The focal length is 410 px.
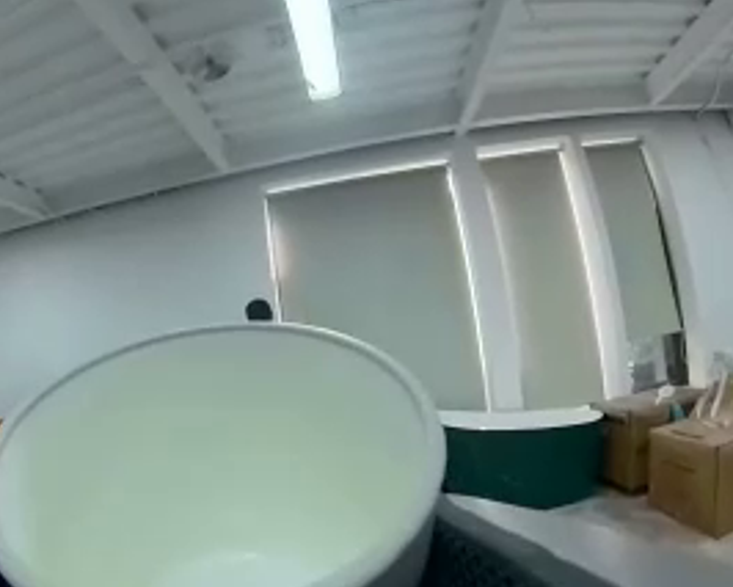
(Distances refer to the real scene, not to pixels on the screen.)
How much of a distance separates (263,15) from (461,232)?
2.45 metres

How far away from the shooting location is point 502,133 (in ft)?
12.56

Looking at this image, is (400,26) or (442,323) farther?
(442,323)

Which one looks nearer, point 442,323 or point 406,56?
point 406,56

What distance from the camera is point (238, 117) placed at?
309.8 cm

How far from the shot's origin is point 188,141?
3.25 meters

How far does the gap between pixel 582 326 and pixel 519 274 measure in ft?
2.38

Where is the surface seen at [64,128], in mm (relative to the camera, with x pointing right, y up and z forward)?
(-2237, 1328, 2507)

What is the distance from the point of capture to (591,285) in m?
3.77

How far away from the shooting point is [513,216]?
3.81 m

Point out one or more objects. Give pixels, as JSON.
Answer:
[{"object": "white ceramic mug", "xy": [199, 502]}]

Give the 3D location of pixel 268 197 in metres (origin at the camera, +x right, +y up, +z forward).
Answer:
(-0.886, 0.916, 3.817)

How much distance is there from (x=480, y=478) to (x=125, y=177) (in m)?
3.95

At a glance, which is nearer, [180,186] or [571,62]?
[571,62]

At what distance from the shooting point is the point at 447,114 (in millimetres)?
3543

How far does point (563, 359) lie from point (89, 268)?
453.4 centimetres

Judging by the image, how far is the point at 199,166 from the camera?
3484 millimetres

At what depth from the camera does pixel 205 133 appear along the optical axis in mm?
2946
